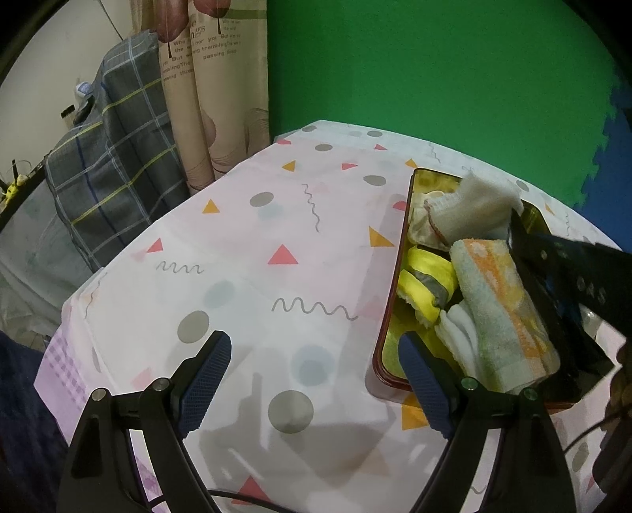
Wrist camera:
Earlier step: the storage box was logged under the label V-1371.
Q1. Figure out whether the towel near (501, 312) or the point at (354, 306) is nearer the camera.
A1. towel near (501, 312)

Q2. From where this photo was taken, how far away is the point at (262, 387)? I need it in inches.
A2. 6.3

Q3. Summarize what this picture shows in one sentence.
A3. Black gripper jaws reach over a table with a patterned cloth, where a box holds several bundled pieces of fabric.

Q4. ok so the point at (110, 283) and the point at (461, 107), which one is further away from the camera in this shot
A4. point at (461, 107)

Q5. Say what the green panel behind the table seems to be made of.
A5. It seems to be made of foam, like an interlocking play mat.

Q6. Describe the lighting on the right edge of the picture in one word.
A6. Dark

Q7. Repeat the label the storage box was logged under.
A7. V-1371

